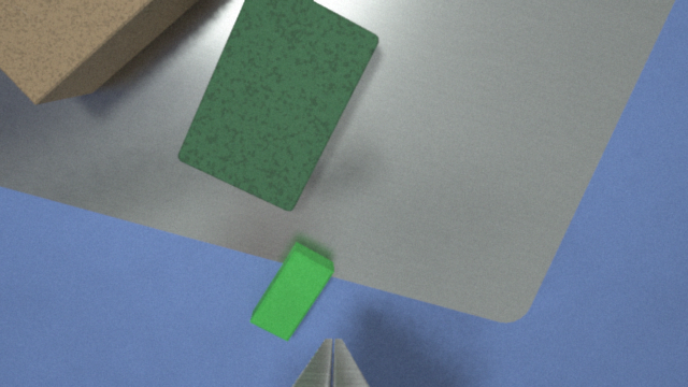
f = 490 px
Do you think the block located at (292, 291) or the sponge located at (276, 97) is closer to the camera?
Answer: sponge
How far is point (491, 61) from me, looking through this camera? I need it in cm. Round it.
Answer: 25
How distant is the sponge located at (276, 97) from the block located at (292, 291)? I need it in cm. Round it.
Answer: 11
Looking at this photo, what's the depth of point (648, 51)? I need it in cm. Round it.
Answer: 25
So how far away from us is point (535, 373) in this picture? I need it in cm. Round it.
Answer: 31
